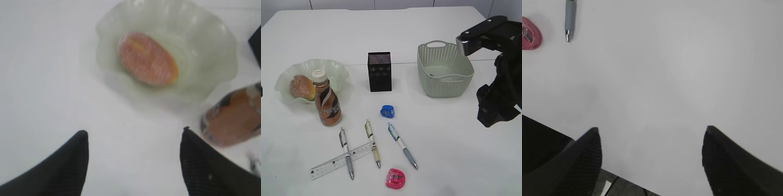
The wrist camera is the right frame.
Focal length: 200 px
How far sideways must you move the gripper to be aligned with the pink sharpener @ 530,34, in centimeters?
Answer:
left 15.5 cm
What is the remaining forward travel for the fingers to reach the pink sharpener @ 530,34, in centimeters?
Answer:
approximately 17.5 cm
